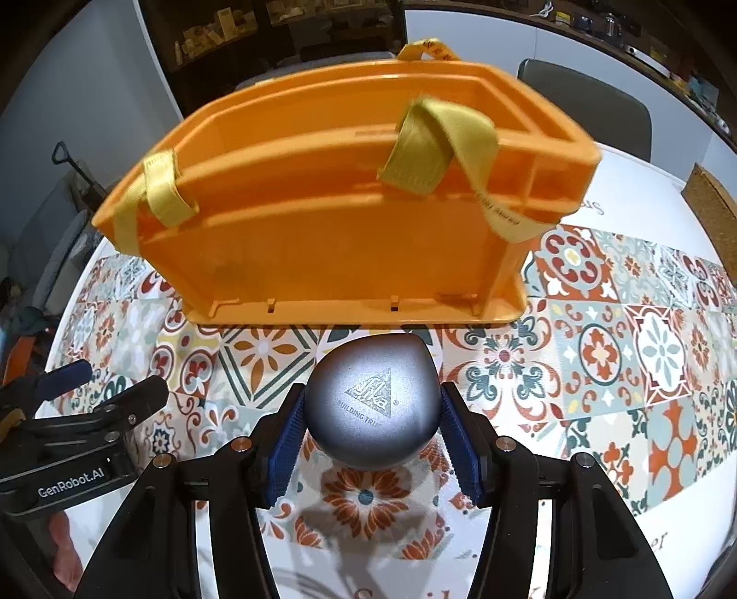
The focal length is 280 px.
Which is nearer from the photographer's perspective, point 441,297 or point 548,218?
point 548,218

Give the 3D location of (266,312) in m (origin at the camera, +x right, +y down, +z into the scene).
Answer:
(-0.083, -0.004, 0.212)

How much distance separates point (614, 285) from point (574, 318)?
7.8 cm

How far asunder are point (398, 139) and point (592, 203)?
13.38 inches

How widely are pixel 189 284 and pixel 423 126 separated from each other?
0.649 feet

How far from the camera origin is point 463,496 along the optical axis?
5.80 inches

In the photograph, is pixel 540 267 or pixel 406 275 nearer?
pixel 406 275

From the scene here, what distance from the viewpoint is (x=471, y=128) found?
7.2cm

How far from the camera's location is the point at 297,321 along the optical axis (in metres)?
0.20

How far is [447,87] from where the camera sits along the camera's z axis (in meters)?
0.18

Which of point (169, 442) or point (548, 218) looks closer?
point (548, 218)

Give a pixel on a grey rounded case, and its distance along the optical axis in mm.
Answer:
(372, 406), 96 mm

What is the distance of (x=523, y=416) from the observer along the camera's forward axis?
0.17 metres

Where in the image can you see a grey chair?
[585, 102]

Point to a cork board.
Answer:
(710, 203)

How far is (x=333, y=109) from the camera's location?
0.21m

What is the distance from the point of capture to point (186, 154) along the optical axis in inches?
7.16

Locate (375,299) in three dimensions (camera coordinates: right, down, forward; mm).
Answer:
(2, -13, 204)

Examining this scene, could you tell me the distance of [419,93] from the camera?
7.59 inches

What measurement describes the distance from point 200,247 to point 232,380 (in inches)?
4.35
